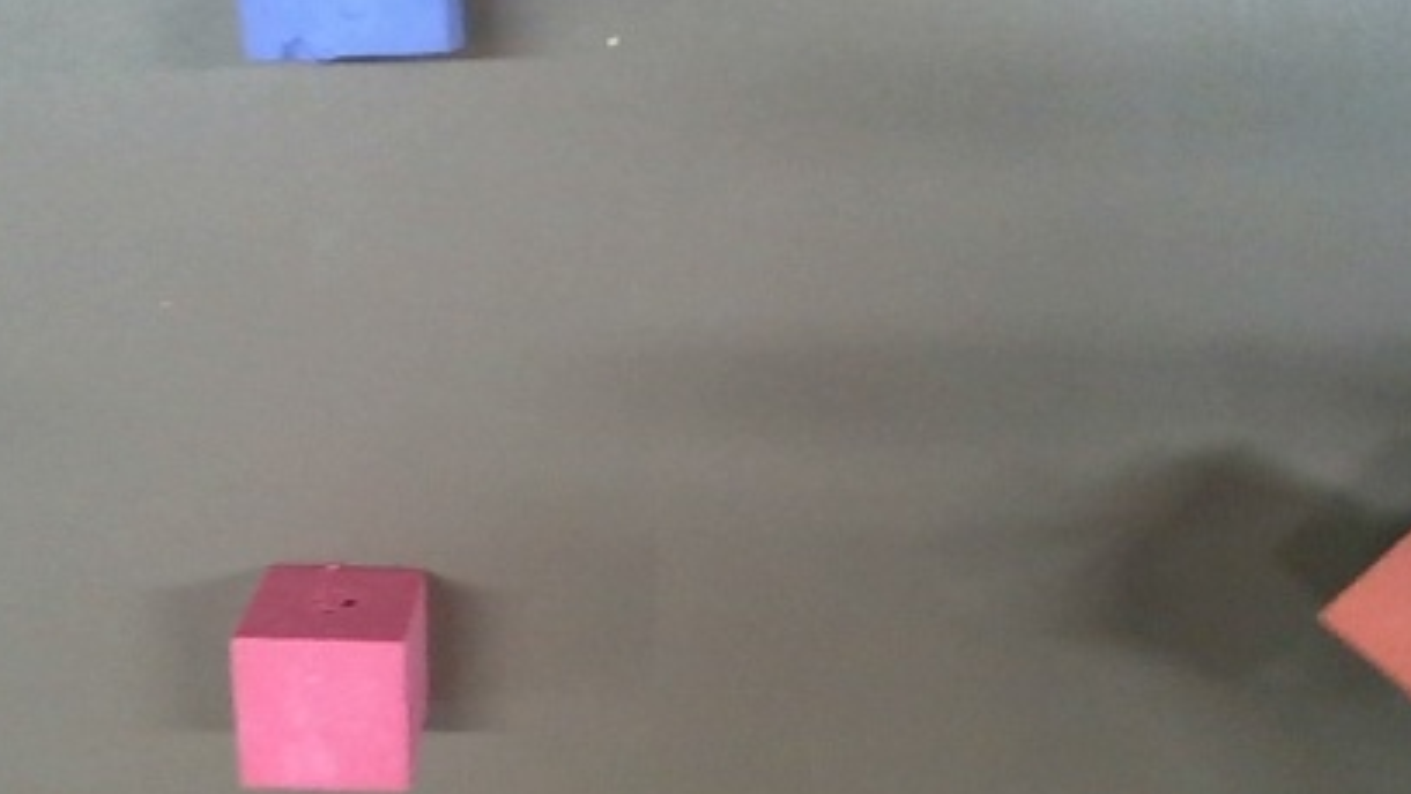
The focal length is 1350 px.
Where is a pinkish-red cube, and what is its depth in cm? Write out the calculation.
Location: (327, 650)
Endpoints: (331, 566), (331, 788)
Size in pixels = 788 - 566 = 222 px
Actual size ~ 8.0 cm
Depth = focal length * actual size / size in pixels = 1350 * 8.0 / 222 = 48.6 cm
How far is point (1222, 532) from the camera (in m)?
0.504
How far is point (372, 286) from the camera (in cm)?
47.9
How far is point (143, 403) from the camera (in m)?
0.492
